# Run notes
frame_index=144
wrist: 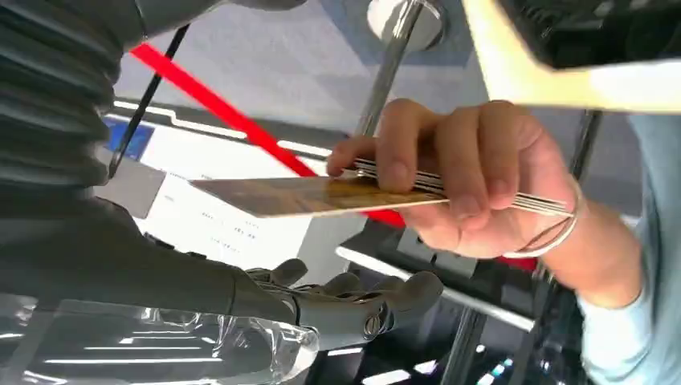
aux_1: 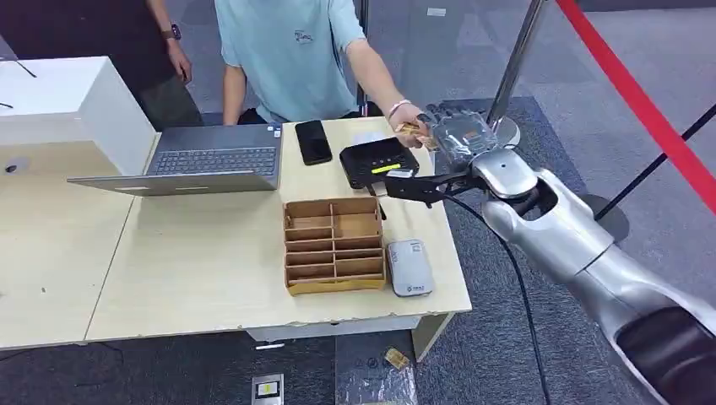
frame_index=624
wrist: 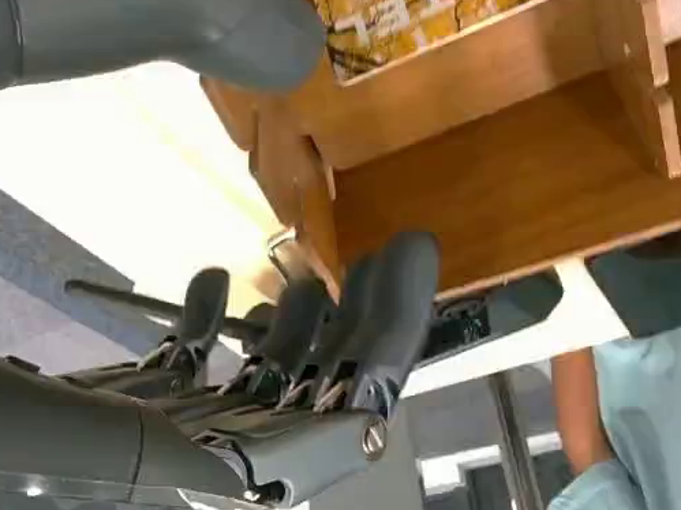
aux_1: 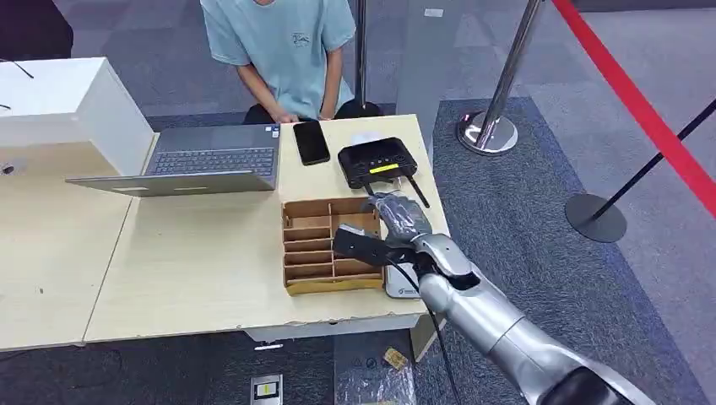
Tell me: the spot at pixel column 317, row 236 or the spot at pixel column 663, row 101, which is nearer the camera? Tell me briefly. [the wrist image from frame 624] The spot at pixel column 663, row 101 is nearer.
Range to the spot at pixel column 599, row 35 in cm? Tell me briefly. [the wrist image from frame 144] It's about 28.5 cm away.
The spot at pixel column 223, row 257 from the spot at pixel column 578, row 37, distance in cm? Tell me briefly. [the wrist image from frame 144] About 348.8 cm.
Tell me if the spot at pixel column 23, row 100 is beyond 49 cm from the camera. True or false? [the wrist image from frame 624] false
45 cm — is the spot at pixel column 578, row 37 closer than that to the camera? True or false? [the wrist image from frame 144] true
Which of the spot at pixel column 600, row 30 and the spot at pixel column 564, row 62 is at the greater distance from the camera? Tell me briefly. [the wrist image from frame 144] I think the spot at pixel column 564, row 62.
